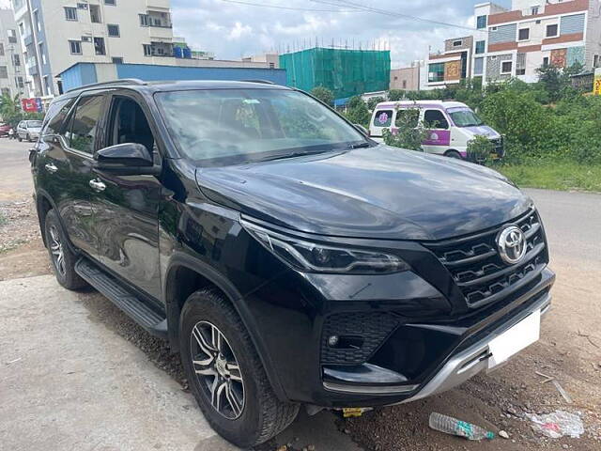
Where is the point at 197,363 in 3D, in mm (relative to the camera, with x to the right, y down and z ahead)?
(-558, 747, 2738)

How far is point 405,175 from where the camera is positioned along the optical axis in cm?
271

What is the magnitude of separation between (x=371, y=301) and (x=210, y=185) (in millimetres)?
1029

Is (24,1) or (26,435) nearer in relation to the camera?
(26,435)

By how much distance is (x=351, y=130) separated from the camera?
395cm

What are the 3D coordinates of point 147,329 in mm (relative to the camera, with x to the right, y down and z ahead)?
(-926, 630, 3061)

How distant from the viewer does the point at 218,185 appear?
8.18ft

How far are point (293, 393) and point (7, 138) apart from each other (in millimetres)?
47840

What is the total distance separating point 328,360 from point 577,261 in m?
4.38

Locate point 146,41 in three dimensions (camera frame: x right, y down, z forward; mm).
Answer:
(-16230, -19288, 53000)

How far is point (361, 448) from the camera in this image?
2.61 meters

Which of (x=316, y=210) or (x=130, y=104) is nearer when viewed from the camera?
(x=316, y=210)

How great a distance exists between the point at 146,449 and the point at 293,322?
124 centimetres

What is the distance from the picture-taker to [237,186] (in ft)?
8.05

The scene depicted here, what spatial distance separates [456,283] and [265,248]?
0.81 m

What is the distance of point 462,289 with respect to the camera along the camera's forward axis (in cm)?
209

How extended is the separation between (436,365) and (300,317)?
583 mm

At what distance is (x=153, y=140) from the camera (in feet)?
10.1

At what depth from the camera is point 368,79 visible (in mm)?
70438

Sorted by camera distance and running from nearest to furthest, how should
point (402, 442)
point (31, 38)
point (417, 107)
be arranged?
1. point (402, 442)
2. point (417, 107)
3. point (31, 38)

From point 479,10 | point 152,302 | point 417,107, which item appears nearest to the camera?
point 152,302

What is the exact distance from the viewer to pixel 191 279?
2.71 m

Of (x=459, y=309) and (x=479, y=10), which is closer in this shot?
(x=459, y=309)
